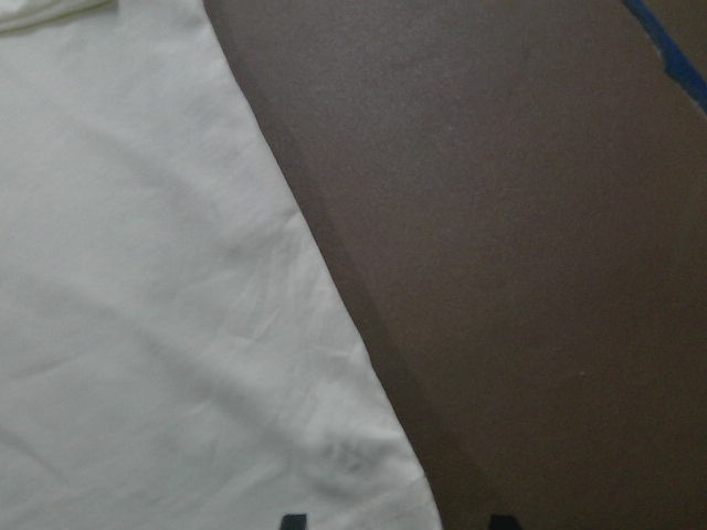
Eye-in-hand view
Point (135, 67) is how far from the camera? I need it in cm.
Roughly 23.4 centimetres.
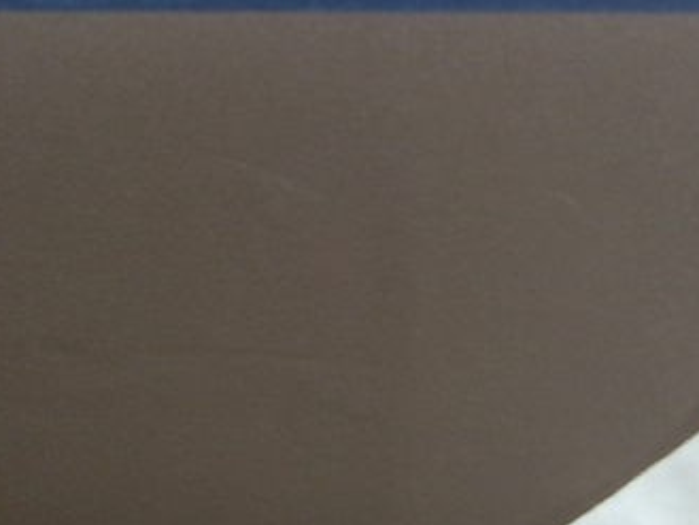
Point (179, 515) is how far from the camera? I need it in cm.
Roughly 15.6 centimetres.
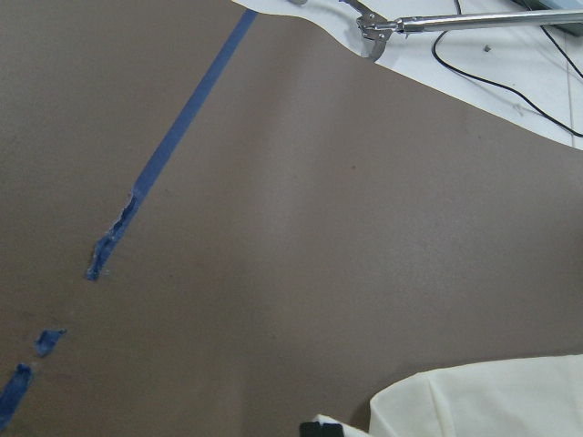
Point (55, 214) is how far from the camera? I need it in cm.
Roughly 23.6 centimetres.
